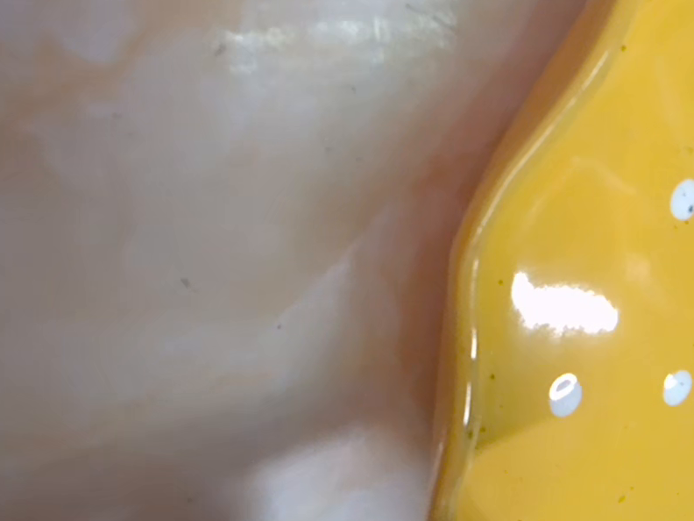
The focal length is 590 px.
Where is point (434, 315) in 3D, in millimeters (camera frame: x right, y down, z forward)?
(17, 10, 110)

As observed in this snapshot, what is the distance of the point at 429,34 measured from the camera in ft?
0.309

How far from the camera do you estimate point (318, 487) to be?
11.3cm

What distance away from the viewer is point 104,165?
89 mm

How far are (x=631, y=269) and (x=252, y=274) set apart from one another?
0.072 metres

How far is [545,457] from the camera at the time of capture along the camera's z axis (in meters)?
0.116

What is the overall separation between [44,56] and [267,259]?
3.8cm

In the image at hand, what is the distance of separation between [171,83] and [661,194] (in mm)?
88

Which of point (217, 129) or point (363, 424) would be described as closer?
point (217, 129)

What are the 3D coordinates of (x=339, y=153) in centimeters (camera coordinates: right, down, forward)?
(0.0, -1.6, 9.6)

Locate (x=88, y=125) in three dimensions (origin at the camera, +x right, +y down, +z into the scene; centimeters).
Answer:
(-3.3, -1.7, 8.7)

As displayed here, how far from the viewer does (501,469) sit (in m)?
0.114

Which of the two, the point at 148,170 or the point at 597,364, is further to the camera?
the point at 597,364

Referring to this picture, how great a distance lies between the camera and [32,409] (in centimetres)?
9.6

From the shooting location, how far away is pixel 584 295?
108 mm

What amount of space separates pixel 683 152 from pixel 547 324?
0.138 ft

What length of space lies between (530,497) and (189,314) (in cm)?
7.5

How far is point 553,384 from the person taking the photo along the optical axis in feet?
0.367

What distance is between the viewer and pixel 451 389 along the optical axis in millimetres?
100

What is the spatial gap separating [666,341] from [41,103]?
4.67 inches

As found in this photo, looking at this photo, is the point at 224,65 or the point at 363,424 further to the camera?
the point at 363,424
